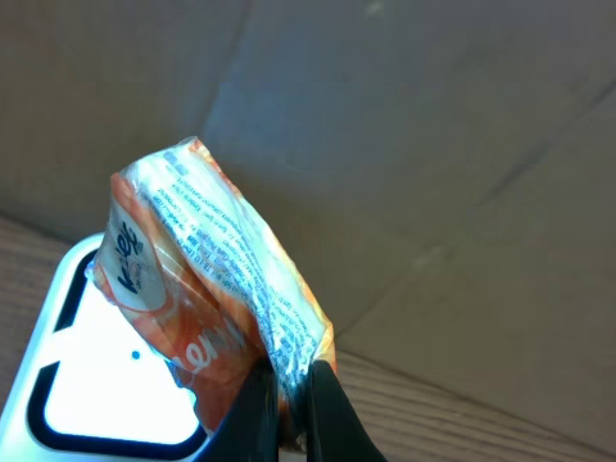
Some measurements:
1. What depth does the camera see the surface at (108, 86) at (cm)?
20.3 cm
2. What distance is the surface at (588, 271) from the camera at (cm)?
23.6 cm
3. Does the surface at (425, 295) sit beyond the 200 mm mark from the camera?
Yes
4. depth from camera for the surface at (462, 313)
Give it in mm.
274 mm
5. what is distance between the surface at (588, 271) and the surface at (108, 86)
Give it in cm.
27.5 cm
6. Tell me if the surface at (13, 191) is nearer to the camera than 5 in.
No
